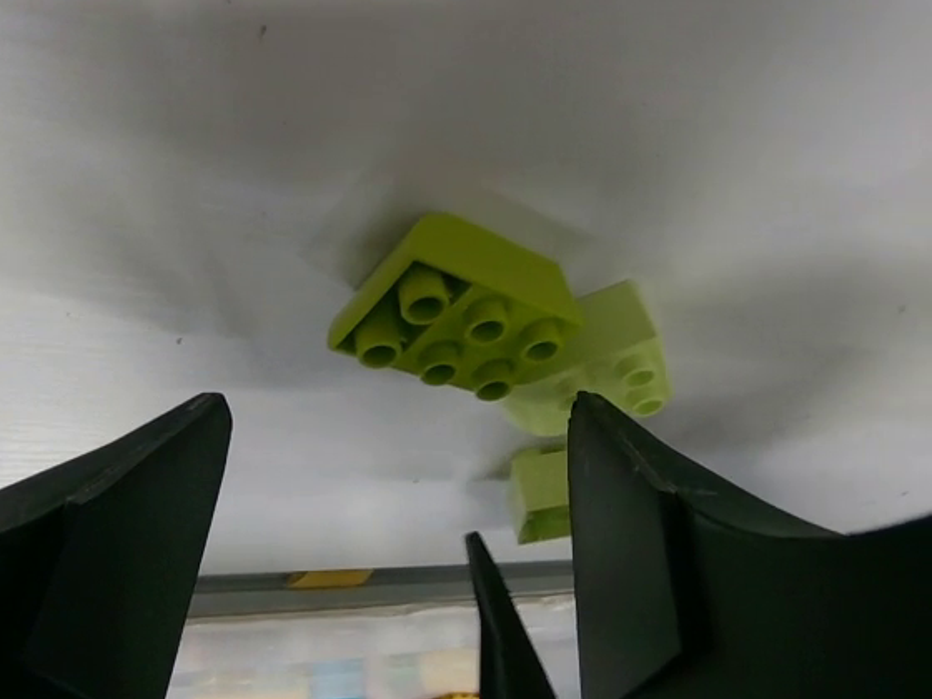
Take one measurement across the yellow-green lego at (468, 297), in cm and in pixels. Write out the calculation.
True span ≈ 3.6 cm
Opposite edges: (428, 384), (498, 234)
Apparent span = sqrt((498 - 428)^2 + (384 - 234)^2) = 166 px
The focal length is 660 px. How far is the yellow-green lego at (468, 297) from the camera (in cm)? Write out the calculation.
Depth = focal length * true span / apparent span = 660 * 3.6 / 166 = 14.3 cm
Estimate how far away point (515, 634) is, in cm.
19.3
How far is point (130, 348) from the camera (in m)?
0.156
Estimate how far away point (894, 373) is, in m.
0.225
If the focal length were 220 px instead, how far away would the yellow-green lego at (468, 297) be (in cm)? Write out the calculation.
Depth = focal length * true span / apparent span = 220 * 3.6 / 166 = 4.8 cm
